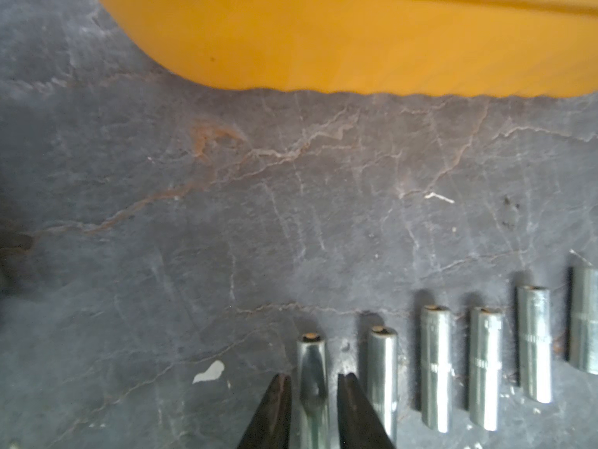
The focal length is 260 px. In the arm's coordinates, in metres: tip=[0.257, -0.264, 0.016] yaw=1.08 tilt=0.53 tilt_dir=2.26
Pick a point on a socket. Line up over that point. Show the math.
Socket: pixel (312, 376)
Where the gripper would land: (312, 381)
Gap right in the image ≈ 0.000 m
Gap up in the image ≈ 0.001 m
Image right, in the arm's axes = (cos(yaw), sin(yaw)) = (cos(1.08), sin(1.08)) = (0.471, 0.882)
Image up, in the arm's axes = (-sin(yaw), cos(yaw)) = (-0.882, 0.471)
Move = gap right · image right + gap up · image up = 0.000 · (0.471, 0.882) + 0.001 · (-0.882, 0.471) = (-0.001, 0.000) m
Target = tip + move = (0.257, -0.264) + (-0.001, 0.000) = (0.256, -0.264) m
Length of the move = √((-0.001)² + 0.000²) = 0.001 m
Lined up already (within 0.02 m)? 0.001 < 0.02, so yes
